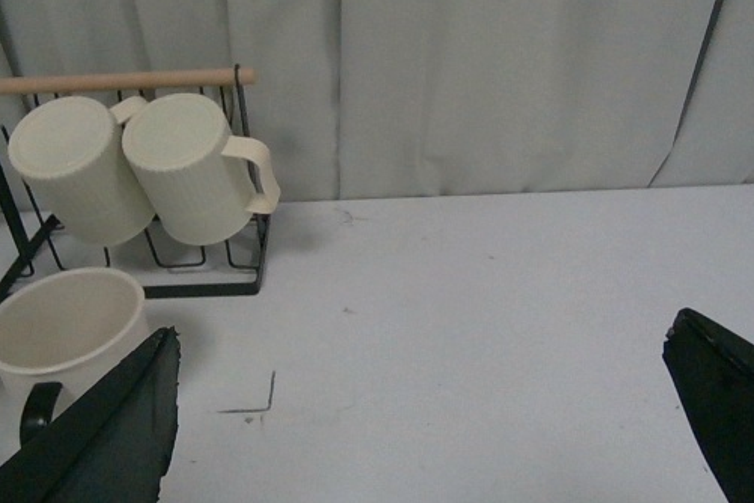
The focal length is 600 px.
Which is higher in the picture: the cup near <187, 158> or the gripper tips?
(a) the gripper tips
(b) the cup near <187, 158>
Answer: b
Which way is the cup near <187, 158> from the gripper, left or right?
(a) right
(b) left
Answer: b
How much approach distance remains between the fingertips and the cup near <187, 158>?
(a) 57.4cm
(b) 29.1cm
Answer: b
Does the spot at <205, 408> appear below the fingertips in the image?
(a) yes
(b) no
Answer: a
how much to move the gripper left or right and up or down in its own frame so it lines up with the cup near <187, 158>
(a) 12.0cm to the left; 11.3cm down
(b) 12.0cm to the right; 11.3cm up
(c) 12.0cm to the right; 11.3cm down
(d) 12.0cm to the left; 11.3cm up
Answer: a
